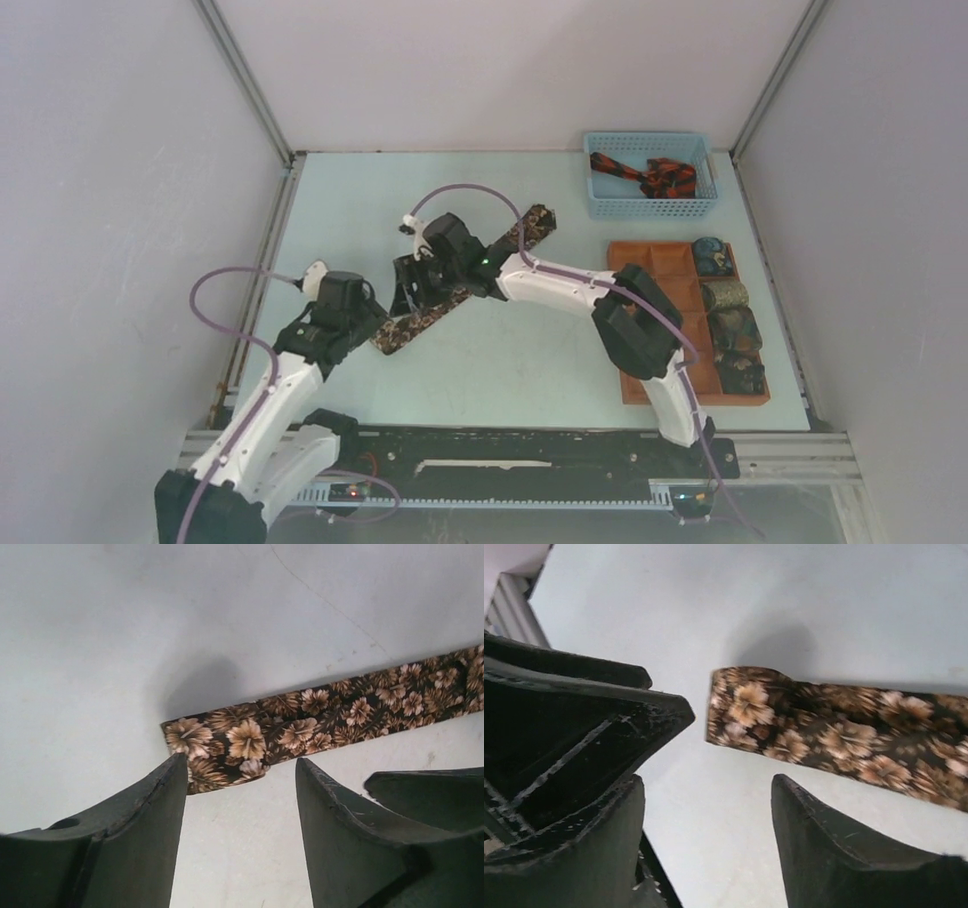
If you measured straight from the spot at (x=939, y=545) to the spot at (x=536, y=639) with a ruler, what would you get (millimetres)? No need to be exact.
401
please estimate depth for the spot at (x=939, y=545)
In millimetres, please. No need to be exact.
191
Out of the spot at (x=487, y=807) and the spot at (x=536, y=639), which one is the farther away?
spot at (x=536, y=639)
Identify the one closer to the camera: the spot at (x=964, y=566) or the spot at (x=547, y=723).
spot at (x=547, y=723)
